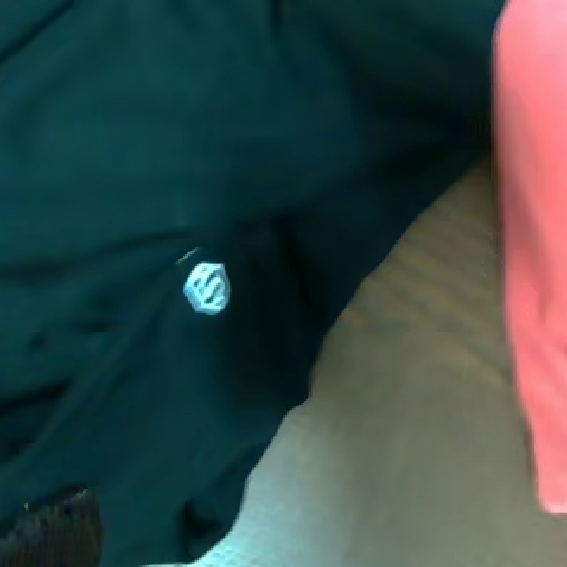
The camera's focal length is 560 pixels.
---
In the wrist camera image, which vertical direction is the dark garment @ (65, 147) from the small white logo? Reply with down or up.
Up.

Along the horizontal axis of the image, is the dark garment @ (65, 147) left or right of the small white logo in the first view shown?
Left.

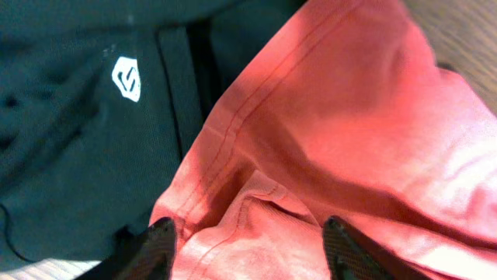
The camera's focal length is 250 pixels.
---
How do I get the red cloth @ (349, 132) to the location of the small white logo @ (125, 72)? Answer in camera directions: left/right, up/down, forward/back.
Left by 116 mm, up by 27 mm and back by 30 mm.

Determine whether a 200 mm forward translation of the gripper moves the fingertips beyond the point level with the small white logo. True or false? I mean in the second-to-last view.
True.

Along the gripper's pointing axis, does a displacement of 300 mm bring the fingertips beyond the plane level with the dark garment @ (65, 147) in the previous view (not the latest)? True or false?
True.

